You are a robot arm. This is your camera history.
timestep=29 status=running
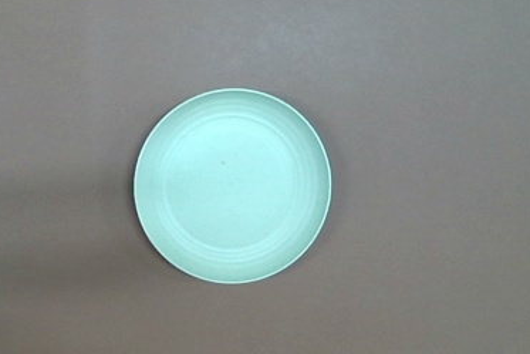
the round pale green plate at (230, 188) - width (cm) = 22.6
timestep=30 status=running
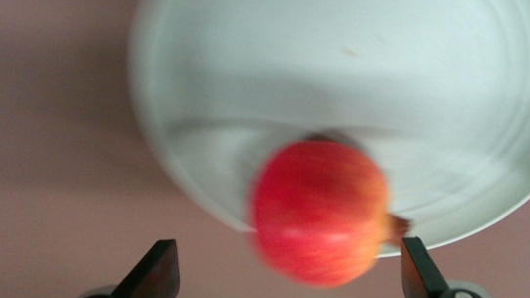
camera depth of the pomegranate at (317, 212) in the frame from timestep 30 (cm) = 17.7
